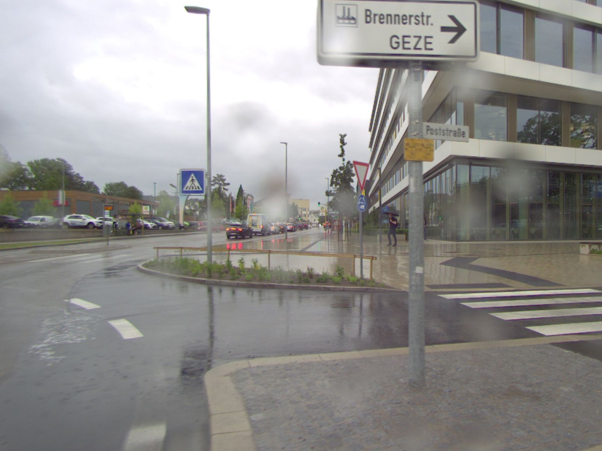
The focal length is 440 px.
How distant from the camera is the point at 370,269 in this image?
1078 cm

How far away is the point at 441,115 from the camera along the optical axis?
407cm

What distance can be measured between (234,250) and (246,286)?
359 centimetres

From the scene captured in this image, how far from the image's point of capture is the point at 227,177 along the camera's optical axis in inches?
574

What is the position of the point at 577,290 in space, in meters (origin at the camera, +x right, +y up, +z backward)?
(5.75, -1.30, -8.63)

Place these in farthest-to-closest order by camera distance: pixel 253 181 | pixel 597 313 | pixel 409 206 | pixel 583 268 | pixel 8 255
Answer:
pixel 8 255
pixel 253 181
pixel 583 268
pixel 597 313
pixel 409 206

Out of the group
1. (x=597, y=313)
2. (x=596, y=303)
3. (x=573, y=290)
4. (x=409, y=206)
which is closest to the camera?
(x=409, y=206)

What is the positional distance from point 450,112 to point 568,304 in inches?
199

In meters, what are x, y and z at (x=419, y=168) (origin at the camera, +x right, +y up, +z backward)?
(1.15, 0.53, -4.15)

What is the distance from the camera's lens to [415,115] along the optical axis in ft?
13.4

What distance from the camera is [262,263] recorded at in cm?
1264

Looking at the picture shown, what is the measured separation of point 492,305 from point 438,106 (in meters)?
4.49

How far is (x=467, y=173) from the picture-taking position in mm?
4096

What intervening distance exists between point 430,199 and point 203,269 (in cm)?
878

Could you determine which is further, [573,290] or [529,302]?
[573,290]

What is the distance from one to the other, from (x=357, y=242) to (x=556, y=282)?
4.77 metres

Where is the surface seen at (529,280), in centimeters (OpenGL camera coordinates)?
(545, -125, -996)

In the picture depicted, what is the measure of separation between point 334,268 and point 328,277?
1577 millimetres

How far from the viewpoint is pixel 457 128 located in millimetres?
4128

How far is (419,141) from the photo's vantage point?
403cm

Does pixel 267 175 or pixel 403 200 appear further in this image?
pixel 267 175

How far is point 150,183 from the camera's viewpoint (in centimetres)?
1417

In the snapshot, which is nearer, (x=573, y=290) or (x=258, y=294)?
(x=573, y=290)
